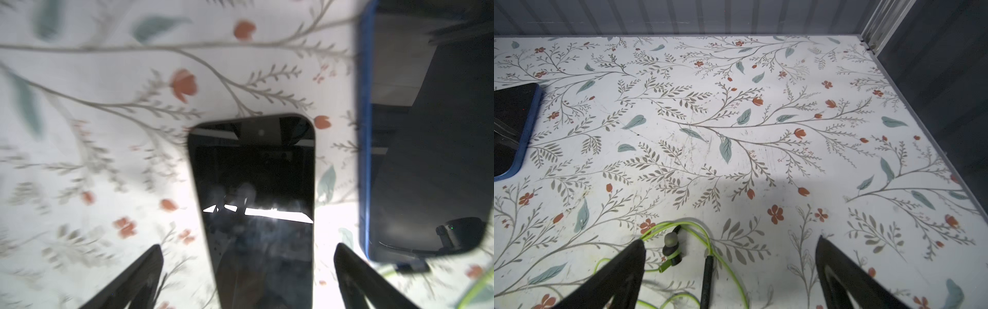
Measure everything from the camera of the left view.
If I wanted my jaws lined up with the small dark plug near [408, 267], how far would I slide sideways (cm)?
11.1 cm to the right
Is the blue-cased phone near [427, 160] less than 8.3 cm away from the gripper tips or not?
no
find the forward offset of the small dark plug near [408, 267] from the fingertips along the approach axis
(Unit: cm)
about 1.1 cm
